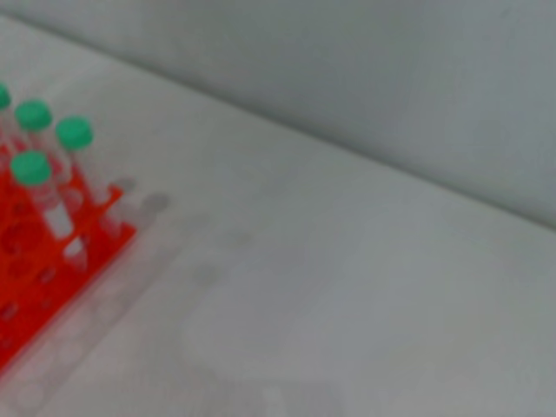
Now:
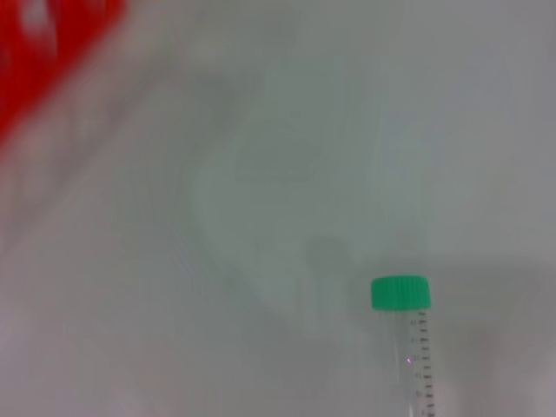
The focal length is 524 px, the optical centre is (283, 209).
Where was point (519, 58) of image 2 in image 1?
[415, 244]
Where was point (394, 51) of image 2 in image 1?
[324, 244]
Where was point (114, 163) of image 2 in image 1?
[121, 339]
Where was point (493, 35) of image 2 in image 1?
[395, 228]
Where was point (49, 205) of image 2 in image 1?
[74, 372]
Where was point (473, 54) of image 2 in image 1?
[381, 243]
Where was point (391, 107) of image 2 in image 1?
[322, 284]
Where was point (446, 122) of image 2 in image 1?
[362, 294]
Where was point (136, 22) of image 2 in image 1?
[143, 236]
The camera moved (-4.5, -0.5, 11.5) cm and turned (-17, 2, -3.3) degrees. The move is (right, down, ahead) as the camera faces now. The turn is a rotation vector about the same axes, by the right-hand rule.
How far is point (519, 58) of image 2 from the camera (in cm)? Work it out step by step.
Match in image 1: (415, 244)
Lens distortion: small
With the camera's turn undone = (415, 244) rotated by (17, -2, 3.3) degrees = (401, 94)
Parallax in x = 401 - 519 = -118 px
Pixels from centre = 401 - 283 = 118 px
Depth = (focal length * move right - pixels from centre * move ahead) / parallax = (524 * (-4.5) - 118 * 11.5) / (-118) = (-2358 - 1357) / (-118) = -3715 / (-118) = 31.5 cm
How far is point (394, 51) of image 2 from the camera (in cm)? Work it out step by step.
Match in image 1: (324, 244)
Lens distortion: small
With the camera's turn undone = (324, 244) rotated by (17, -2, 3.3) degrees = (309, 88)
Parallax in x = 309 - 394 = -85 px
Pixels from centre = 309 - 283 = 26 px
Depth = (focal length * move right - pixels from centre * move ahead) / parallax = (524 * (-4.5) - 26 * 11.5) / (-85) = (-2358 - 299) / (-85) = -2657 / (-85) = 31.3 cm
